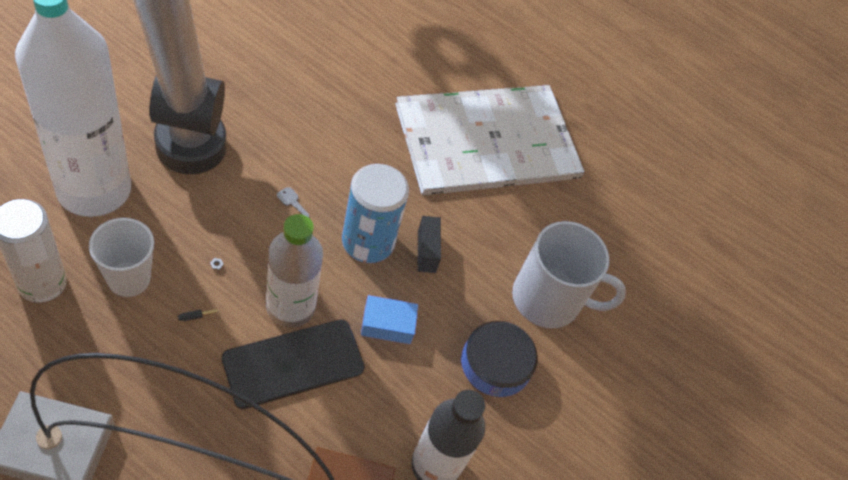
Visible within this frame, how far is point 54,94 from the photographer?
2.948 feet

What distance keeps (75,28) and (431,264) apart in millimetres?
476

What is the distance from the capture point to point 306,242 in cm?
92.4

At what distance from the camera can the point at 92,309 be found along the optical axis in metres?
1.020

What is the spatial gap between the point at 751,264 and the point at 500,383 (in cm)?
42.3

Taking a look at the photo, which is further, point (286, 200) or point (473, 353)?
point (286, 200)

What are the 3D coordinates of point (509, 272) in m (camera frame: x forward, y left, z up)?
(1.141, -0.108, -0.041)

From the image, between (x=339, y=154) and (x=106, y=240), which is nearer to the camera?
(x=106, y=240)

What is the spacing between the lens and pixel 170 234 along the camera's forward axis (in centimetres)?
108.8

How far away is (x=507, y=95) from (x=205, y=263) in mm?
489

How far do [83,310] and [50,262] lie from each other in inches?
3.11

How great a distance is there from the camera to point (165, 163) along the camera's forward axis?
1.127 meters

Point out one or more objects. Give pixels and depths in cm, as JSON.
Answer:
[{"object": "plug", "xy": [194, 314], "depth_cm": 102.7}, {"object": "bottle", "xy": [450, 437], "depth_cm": 86.8}]

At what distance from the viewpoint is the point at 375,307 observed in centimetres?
105.2

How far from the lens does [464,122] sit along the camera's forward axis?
1.242 meters

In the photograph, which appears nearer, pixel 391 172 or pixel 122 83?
pixel 391 172

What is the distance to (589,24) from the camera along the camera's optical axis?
1410mm

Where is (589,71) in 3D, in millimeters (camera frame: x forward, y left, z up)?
(1355, -248, 252)
